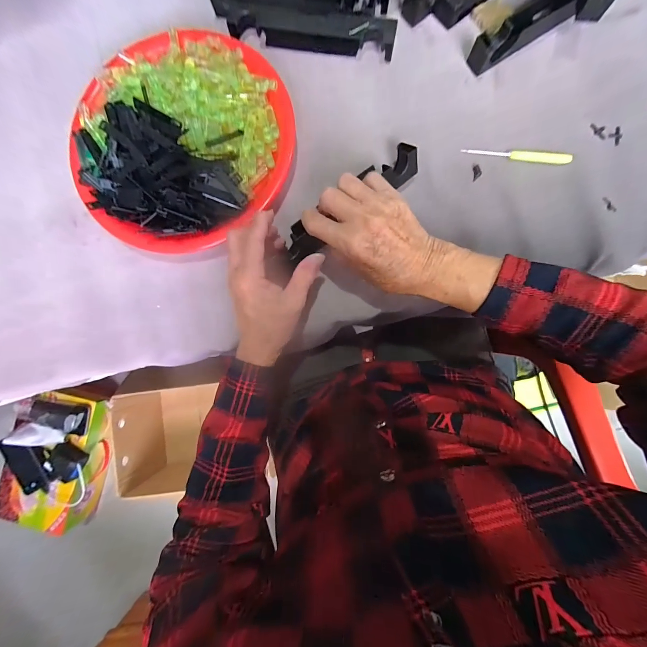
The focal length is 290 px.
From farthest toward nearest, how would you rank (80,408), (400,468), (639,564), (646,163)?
(80,408) > (646,163) > (400,468) > (639,564)

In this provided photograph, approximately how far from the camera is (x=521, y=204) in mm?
329

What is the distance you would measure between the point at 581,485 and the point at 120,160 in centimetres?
48.3

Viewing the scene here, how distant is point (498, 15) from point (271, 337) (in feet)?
1.500

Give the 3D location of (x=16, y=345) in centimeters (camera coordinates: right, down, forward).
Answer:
(-38.6, 2.8, 36.9)

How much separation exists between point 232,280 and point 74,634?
168.5 cm

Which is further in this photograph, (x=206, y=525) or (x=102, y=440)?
(x=102, y=440)

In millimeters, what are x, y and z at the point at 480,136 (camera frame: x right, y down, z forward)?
(180, -215, 338)

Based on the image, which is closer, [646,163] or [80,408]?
[646,163]

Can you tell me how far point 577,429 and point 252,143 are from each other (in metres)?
0.494

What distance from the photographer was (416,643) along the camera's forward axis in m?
0.139

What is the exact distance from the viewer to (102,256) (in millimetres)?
365

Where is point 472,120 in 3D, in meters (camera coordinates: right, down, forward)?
(0.172, -0.235, 0.340)

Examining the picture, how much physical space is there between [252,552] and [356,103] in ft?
1.668

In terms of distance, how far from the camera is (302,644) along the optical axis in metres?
0.158

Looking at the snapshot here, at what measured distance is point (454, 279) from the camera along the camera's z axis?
0.838 ft

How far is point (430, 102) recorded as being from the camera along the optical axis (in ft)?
1.132

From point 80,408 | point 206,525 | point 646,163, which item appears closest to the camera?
point 206,525

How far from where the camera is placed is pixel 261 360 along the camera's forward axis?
11.35 inches

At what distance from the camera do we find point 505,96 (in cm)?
34.1

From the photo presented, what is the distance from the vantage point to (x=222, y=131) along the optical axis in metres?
0.331

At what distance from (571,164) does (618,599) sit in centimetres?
38.2

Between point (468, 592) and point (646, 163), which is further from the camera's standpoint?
point (646, 163)
